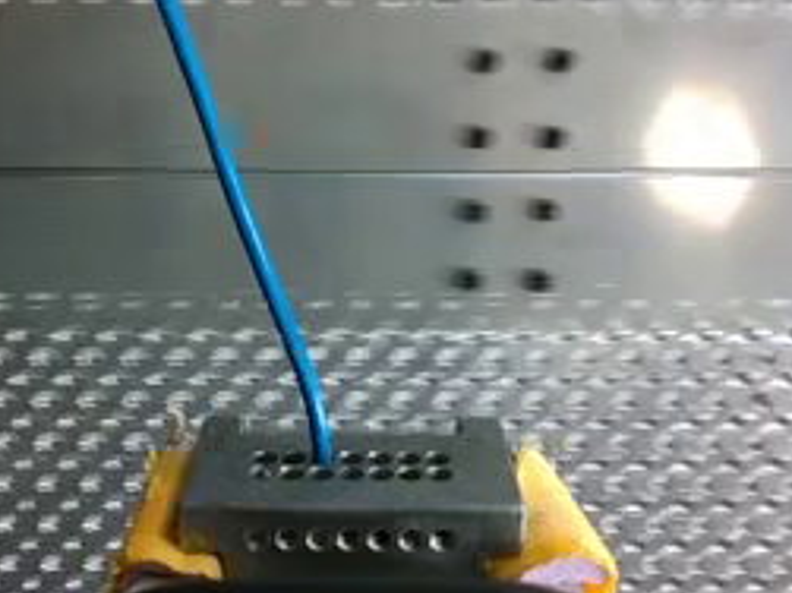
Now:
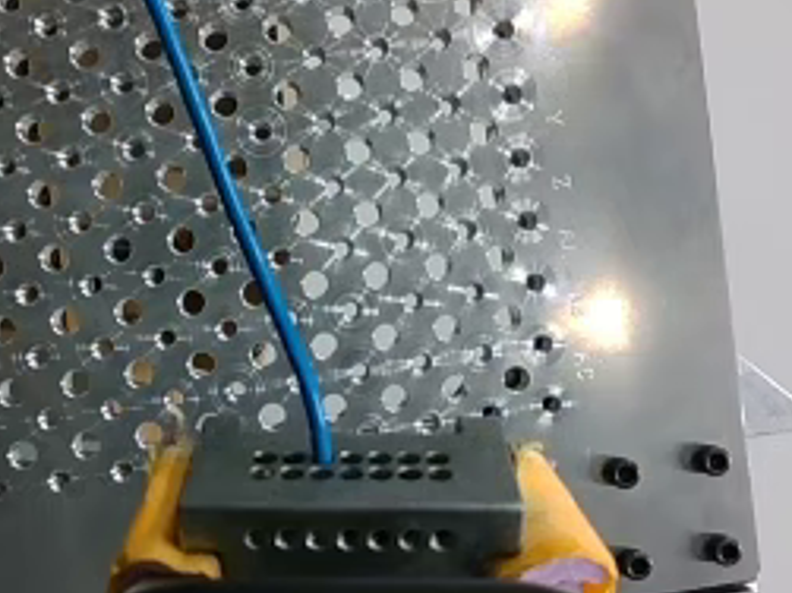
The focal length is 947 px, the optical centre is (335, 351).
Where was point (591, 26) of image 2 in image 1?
out of view
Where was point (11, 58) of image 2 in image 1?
out of view
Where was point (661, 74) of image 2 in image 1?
out of view
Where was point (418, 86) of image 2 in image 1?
out of view
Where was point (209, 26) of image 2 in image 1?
out of view
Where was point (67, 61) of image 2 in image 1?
out of view
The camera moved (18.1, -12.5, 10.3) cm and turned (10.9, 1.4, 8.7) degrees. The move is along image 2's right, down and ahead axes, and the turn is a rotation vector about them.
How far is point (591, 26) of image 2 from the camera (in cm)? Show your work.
In image 1: out of view, so can't triangulate
Depth by eye ≈ 30.0 cm
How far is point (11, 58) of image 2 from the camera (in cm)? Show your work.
In image 1: out of view, so can't triangulate
Depth by eye ≈ 29.3 cm
